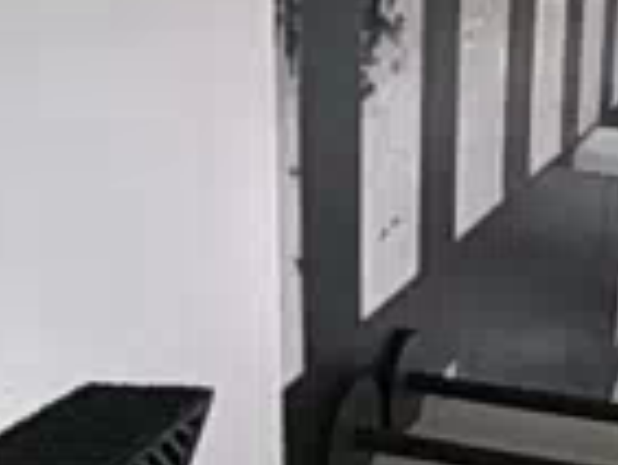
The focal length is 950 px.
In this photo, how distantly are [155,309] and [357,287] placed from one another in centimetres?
208.0

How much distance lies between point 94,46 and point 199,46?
84 millimetres

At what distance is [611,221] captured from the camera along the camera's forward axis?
6.09m

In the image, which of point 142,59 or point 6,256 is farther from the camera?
point 142,59

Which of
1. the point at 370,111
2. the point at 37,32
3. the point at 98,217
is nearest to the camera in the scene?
the point at 37,32

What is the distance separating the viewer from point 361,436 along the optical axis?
2.63 metres

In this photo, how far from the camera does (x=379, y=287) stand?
2774 millimetres

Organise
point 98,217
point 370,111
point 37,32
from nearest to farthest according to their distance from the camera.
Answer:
point 37,32 → point 98,217 → point 370,111

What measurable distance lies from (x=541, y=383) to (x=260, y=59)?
4423 millimetres

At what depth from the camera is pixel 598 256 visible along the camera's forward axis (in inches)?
228.20

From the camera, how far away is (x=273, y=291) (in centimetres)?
67.5

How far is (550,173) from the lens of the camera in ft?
14.52

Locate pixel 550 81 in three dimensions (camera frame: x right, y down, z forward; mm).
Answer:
(1087, -687, 4202)

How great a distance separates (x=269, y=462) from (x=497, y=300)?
3.26 meters

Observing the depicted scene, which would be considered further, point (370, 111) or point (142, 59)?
point (370, 111)

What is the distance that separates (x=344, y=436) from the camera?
2.59 meters

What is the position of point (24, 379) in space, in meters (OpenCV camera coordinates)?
(-0.125, 0.066, 0.488)

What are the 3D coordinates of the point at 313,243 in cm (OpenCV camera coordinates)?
(2.1, 2.4, 237.8)

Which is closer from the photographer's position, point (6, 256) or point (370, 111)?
point (6, 256)

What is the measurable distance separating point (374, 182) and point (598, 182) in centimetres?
323.3

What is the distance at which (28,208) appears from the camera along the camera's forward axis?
474 mm

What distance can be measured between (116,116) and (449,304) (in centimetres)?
290.9

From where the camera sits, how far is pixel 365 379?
2.68 meters
